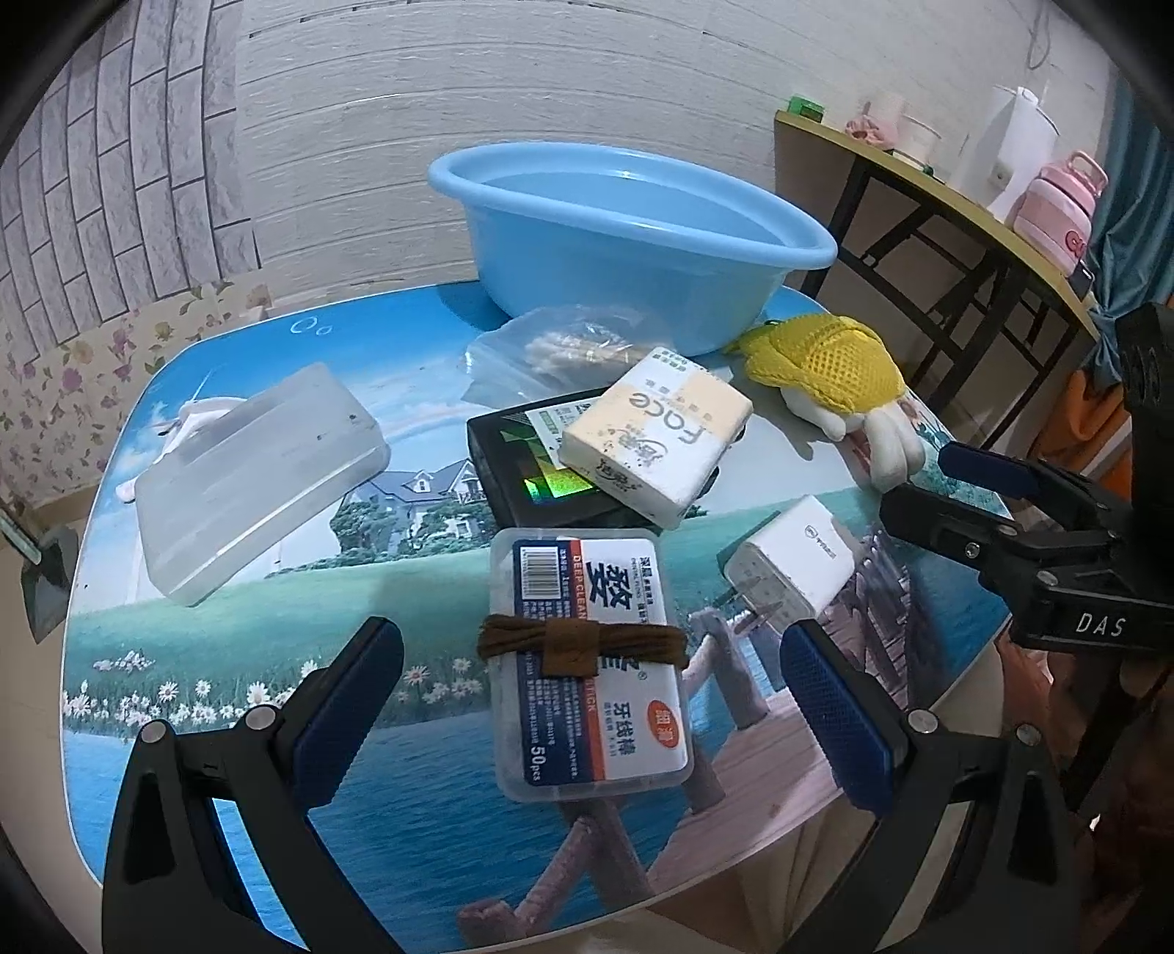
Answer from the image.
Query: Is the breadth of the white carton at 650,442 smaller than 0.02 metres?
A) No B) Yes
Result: A) No
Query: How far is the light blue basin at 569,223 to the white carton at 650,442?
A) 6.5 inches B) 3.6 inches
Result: B) 3.6 inches
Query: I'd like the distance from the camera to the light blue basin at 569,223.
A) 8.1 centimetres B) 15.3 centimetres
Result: B) 15.3 centimetres
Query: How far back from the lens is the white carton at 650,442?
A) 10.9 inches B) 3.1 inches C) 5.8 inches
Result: C) 5.8 inches
